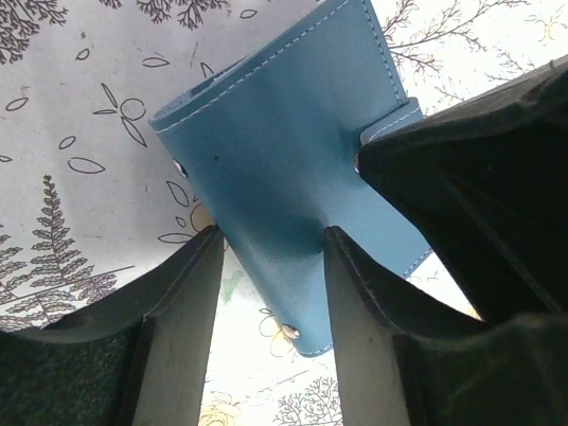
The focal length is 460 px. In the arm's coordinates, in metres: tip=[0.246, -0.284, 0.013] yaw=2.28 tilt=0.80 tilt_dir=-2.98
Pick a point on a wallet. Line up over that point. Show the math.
Wallet: pixel (263, 134)
Spot straight below the gripper: (273, 233)
Gap right in the image: about -0.008 m
Gap up in the image: about 0.034 m
Image right, in the arm's axes = (cos(yaw), sin(yaw)) = (cos(2.28), sin(2.28)) = (-0.651, 0.759)
Image up, in the arm's axes = (-sin(yaw), cos(yaw)) = (-0.759, -0.651)
Move = gap right * image right + gap up * image up = -0.008 * (-0.651, 0.759) + 0.034 * (-0.759, -0.651) = (-0.021, -0.028) m
New position = tip + move = (0.246, -0.284) + (-0.021, -0.028) = (0.225, -0.312) m
Length of the move = sqrt((-0.021)^2 + (-0.028)^2) = 0.035 m
Lined up before the move (within 0.02 m)? 0.035 >= 0.02, so no
